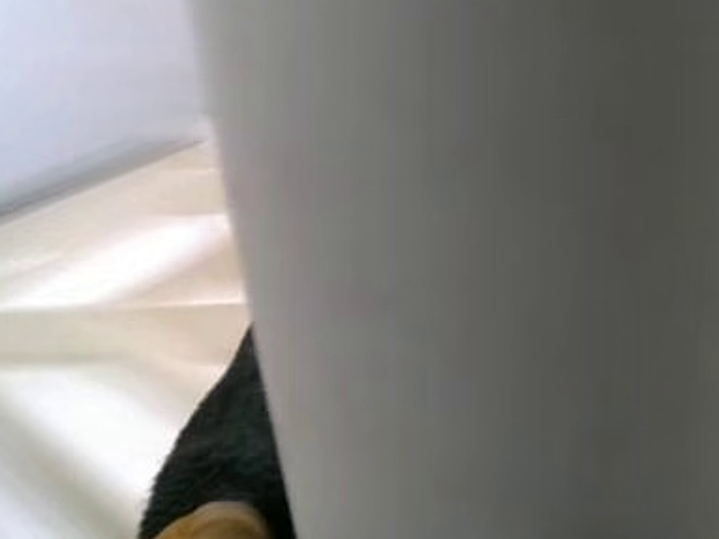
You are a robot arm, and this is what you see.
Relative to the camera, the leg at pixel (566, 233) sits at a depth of 1.8 inches.
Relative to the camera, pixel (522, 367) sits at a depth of 1.9 inches.
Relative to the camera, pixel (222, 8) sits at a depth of 1.9 inches.
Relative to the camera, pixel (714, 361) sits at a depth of 1.9 inches.
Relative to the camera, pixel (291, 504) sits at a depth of 2.5 inches.
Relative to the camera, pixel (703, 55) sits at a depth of 1.6 inches.
